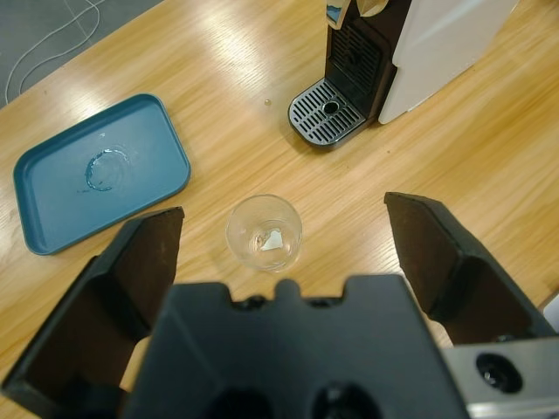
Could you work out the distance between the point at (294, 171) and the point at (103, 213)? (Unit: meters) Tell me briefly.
The distance of the point at (294, 171) from the point at (103, 213) is about 0.262m.
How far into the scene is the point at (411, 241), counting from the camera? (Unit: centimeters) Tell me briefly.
From the viewpoint of this photo, the point at (411, 241) is 9.9cm away.
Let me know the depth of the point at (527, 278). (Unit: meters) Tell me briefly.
The point at (527, 278) sits 0.285m from the camera.
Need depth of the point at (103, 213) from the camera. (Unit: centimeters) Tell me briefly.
From the viewpoint of this photo, the point at (103, 213) is 34.6cm away.
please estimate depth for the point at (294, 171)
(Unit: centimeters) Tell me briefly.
The distance from the camera to the point at (294, 171) is 34.0cm.
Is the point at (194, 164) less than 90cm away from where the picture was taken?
Yes
